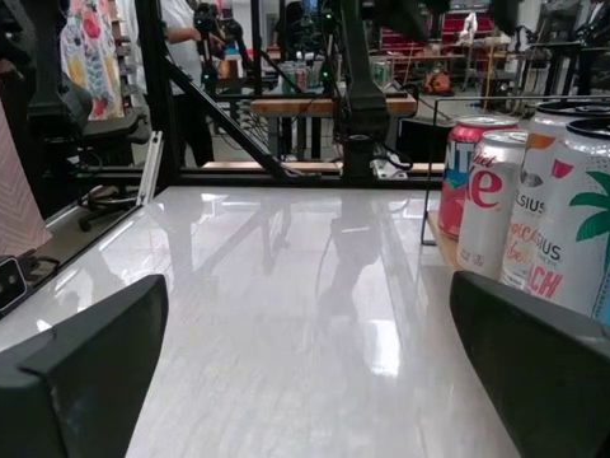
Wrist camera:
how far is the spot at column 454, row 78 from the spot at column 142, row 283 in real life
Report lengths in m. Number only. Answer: 4.531
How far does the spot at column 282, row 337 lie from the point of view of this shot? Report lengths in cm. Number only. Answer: 37.1
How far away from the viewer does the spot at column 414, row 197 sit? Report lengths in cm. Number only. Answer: 71.6
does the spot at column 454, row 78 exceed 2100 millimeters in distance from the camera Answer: yep
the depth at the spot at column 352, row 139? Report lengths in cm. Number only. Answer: 73.7
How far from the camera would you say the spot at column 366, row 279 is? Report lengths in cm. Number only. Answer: 46.5
